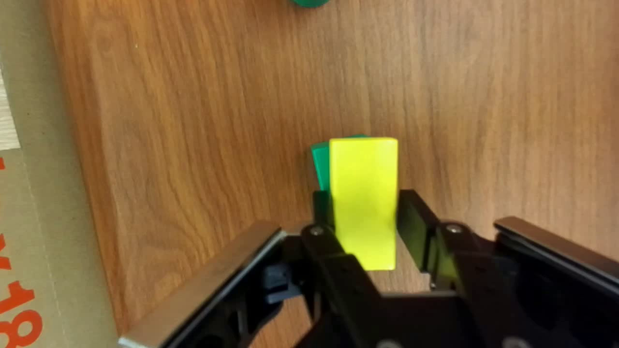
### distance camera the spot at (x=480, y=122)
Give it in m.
0.203 m from the camera.

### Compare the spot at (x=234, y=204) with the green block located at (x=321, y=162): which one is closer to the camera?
It's the green block located at (x=321, y=162).

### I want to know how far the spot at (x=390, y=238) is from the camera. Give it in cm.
Roughly 16.2 cm from the viewpoint.

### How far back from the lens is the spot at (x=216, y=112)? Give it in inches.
8.0 in from the camera.

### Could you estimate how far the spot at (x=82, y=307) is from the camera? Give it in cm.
It's roughly 24.6 cm from the lens.

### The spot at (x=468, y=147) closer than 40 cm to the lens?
yes

